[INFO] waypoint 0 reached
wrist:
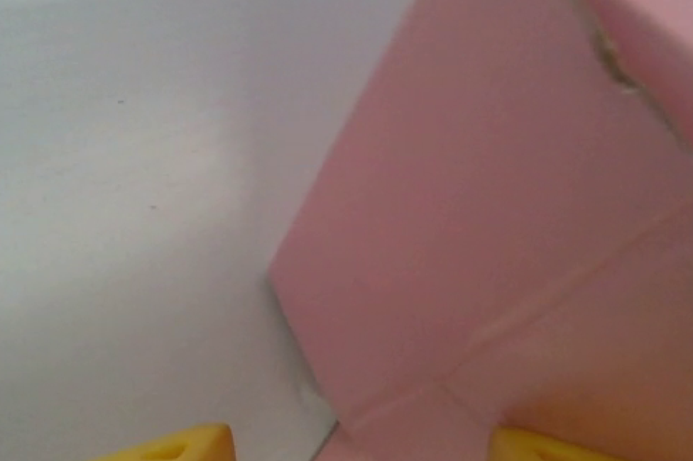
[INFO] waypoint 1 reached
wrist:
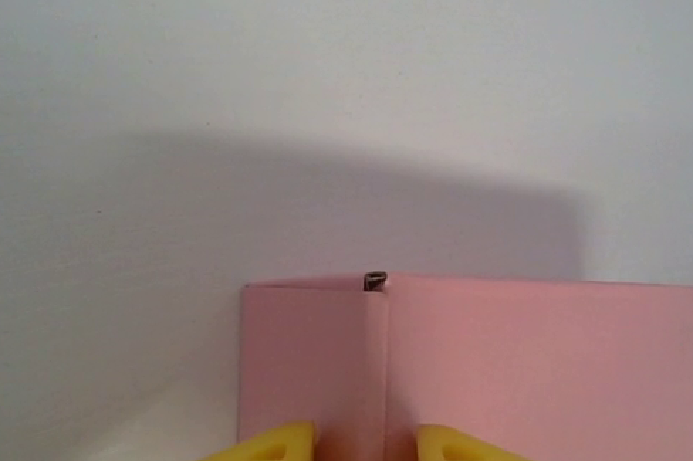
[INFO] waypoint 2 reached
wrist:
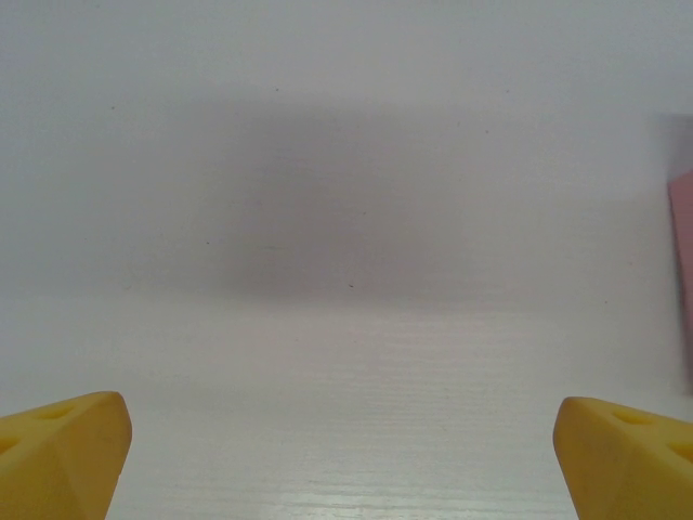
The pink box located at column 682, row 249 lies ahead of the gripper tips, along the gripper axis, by 11.1 cm.
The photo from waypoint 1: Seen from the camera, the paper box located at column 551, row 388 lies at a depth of 11.0 cm.
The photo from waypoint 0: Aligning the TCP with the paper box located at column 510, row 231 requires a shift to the right.
